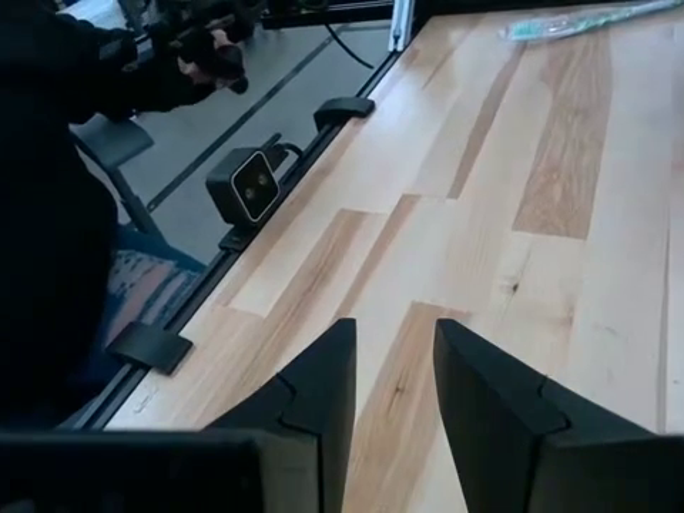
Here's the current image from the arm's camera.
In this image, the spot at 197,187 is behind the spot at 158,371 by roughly one hundred eighty-six centimetres.
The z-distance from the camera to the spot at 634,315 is twenty-four centimetres.
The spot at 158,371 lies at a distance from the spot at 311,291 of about eleven centimetres.
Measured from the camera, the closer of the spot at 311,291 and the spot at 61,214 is the spot at 311,291.
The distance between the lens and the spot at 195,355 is twenty-nine centimetres.
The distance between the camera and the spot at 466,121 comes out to forty-one centimetres.
